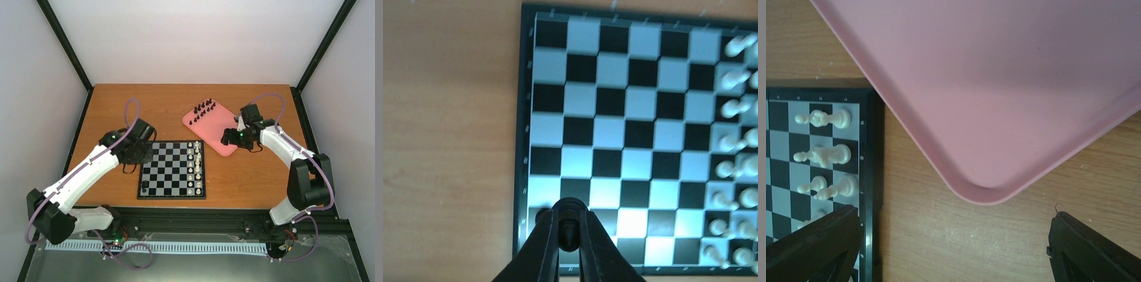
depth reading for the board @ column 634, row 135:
24 cm
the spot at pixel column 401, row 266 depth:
24 cm
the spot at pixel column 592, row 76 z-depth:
23 cm
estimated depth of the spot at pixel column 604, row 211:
24 cm
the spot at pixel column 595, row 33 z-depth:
23 cm
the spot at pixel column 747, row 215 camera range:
25 cm
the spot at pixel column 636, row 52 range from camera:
23 cm
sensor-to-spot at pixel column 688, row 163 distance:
24 cm
